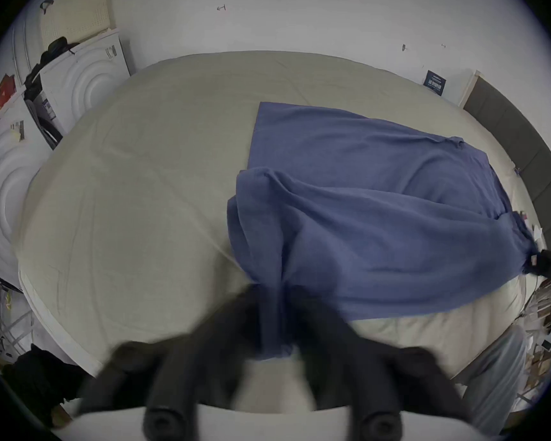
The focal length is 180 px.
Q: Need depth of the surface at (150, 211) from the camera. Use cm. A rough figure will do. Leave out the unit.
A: 18
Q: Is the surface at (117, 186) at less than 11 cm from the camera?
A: No
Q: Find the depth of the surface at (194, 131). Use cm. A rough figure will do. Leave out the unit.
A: 24
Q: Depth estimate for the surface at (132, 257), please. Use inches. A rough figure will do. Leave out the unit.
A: 6
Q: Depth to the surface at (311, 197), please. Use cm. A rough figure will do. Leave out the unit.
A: 17
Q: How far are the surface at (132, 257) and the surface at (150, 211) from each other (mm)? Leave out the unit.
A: 57
